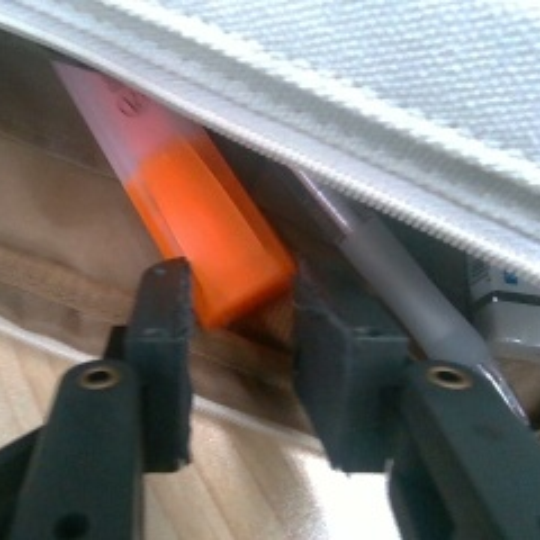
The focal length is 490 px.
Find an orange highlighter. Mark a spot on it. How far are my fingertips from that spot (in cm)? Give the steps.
Where the fingertips would meet: pixel (238, 297), depth ~ 11.2 cm
Orange highlighter: pixel (208, 221), depth ~ 9.6 cm
Forward = object depth - fingertip depth = 9.6 - 11.2 = -1.6 cm
Right of the fingertips ~ -0.7 cm
Down from the fingertips ~ -1.6 cm
Straight-line distance = sqrt(forward**2 + right**2 + down**2) = sqrt((-1.6)**2 + (-0.7)**2 + (-1.6)**2) = 2.4 cm
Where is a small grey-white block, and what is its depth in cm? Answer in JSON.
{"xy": [525, 322], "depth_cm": 11.1}
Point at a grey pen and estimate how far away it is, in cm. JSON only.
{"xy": [399, 280], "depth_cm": 11.5}
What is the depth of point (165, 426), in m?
0.073
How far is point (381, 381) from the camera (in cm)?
7.2
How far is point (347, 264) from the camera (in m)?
0.109
